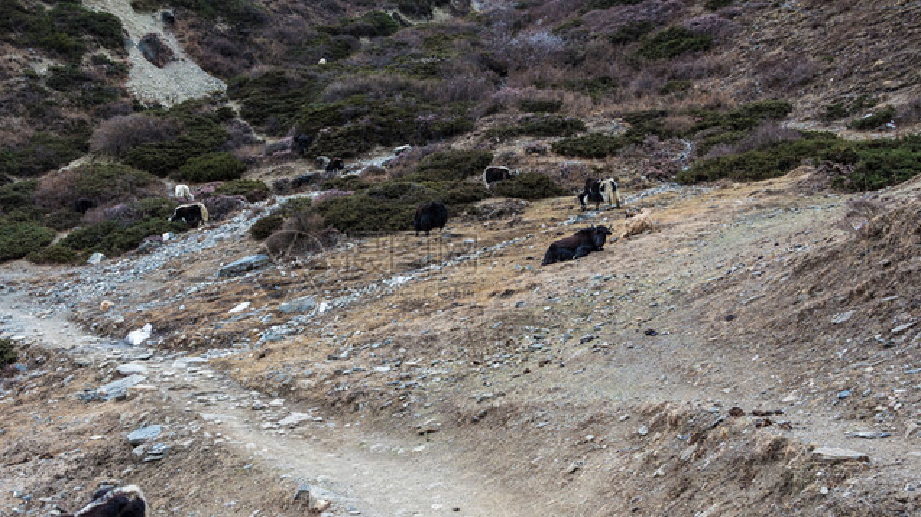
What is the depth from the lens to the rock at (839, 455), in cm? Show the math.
Edge pixels: (811, 452), (868, 457)
Physical size parallel to the image plane ≈ 39.2 cm
Size in pixels = √((868 − 811)² + (457 − 452)²) = 57 px
Focal length ≈ 670 px
Depth = focal length × physical size ÷ size in pixels = 670 × 39.2 ÷ 57 = 460.8 cm
